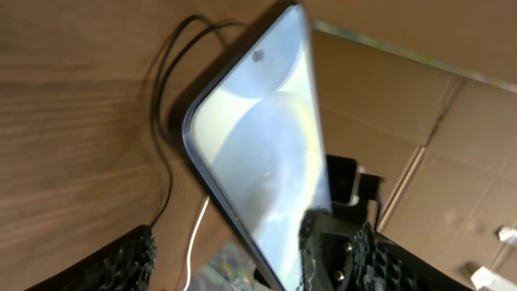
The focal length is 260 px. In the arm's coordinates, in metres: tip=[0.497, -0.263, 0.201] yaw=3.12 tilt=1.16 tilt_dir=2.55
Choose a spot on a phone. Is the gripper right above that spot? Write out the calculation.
Phone: at (245, 126)
Where the gripper would land: (248, 234)
Gap right in the image ≈ 0.023 m
Gap up in the image ≈ 0.029 m
Image right, in the arm's axes = (cos(yaw), sin(yaw)) = (cos(3.12), sin(3.12)) = (-1.000, 0.022)
Image up, in the arm's axes = (-sin(yaw), cos(yaw)) = (-0.022, -1.000)
Move = gap right × image right + gap up × image up = 0.023 × (-1.000, 0.022) + 0.029 × (-0.022, -1.000) = (-0.024, -0.028) m
Target = tip + move = (0.497, -0.263) + (-0.024, -0.028) = (0.473, -0.291) m
Length of the move = √((-0.024)² + (-0.028)²) = 0.037 m
Lined up (within 0.02 m)? 0.037 ≥ 0.02, so no
